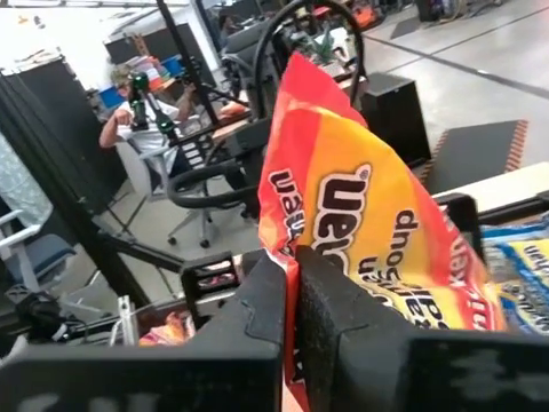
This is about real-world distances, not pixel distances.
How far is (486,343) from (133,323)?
666 mm

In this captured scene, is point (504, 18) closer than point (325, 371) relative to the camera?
No

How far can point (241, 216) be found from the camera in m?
2.961

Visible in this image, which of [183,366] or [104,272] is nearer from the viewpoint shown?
[183,366]

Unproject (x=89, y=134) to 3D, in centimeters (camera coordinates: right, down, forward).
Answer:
(-227.9, -88.0, 439.6)

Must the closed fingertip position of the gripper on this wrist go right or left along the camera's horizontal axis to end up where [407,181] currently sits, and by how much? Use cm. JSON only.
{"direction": "right", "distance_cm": 4.1}

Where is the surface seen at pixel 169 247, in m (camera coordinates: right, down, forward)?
(-0.853, 0.338, 2.959)

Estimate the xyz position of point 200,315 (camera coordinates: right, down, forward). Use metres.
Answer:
(-0.045, 0.066, 0.221)

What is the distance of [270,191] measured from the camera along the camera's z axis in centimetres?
10.7

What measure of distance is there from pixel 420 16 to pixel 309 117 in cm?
669.8

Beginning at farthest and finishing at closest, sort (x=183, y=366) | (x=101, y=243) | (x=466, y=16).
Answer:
(x=466, y=16) → (x=101, y=243) → (x=183, y=366)

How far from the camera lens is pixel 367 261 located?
12.4 cm

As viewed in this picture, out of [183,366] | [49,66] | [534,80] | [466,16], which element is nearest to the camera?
[183,366]

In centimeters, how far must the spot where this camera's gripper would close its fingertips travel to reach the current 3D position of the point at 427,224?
5.5

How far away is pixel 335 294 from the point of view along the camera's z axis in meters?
0.076

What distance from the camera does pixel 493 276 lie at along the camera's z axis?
439mm

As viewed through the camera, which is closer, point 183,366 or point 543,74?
point 183,366

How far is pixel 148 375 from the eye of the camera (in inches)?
1.35

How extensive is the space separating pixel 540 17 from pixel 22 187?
5471mm

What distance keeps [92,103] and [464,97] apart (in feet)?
13.818

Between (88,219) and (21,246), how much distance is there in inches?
80.84

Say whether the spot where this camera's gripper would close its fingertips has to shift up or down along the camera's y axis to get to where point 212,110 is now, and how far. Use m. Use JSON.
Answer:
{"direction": "up", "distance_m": 0.537}

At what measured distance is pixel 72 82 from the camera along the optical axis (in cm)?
443.5

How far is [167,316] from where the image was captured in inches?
24.59

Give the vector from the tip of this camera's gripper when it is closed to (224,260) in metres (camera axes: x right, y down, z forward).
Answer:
(-0.033, 0.015, 0.112)

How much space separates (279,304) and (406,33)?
637.3 centimetres

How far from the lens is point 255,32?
49.1cm
